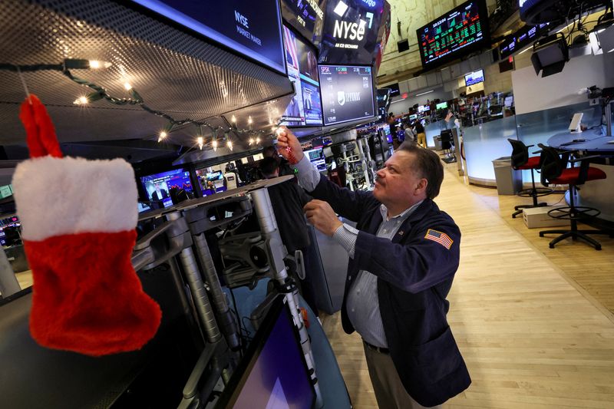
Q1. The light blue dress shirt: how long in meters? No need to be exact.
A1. 0.80 m.

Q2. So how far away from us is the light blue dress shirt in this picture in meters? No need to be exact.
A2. 1.39 m.

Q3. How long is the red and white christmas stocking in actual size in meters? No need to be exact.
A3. 0.38 m.

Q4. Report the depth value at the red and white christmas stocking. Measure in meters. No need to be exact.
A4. 0.49 m.

